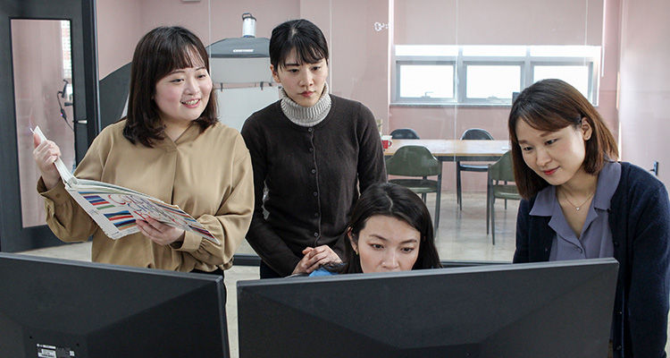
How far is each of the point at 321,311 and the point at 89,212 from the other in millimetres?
749

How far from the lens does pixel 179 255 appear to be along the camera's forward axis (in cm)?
140

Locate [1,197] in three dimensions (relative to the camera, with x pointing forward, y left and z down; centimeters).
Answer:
(431, 259, 14)

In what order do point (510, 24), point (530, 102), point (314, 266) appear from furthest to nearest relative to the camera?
1. point (510, 24)
2. point (314, 266)
3. point (530, 102)

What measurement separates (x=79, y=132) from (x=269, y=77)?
184cm

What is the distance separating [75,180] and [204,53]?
0.49m

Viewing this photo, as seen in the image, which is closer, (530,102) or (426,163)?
(530,102)

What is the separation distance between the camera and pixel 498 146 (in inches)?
156

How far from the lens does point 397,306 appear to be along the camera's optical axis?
2.22 ft

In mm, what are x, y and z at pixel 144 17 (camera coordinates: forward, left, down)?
(3994, 1370, -1158)

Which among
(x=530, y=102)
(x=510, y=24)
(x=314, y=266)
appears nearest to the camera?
(x=530, y=102)

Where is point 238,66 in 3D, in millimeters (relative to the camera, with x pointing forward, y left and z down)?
(3830, 661, -772)

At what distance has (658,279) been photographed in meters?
1.17

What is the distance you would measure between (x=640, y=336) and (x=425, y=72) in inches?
115

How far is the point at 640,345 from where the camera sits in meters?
1.19

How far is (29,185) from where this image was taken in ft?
14.9

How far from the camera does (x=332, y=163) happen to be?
1728 millimetres

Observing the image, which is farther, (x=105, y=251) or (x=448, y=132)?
(x=448, y=132)

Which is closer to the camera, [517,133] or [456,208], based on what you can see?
[517,133]

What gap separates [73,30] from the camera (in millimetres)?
4484

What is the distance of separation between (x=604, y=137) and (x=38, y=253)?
4.49 metres

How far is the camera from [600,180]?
4.20 feet

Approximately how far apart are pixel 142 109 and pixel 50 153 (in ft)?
0.79
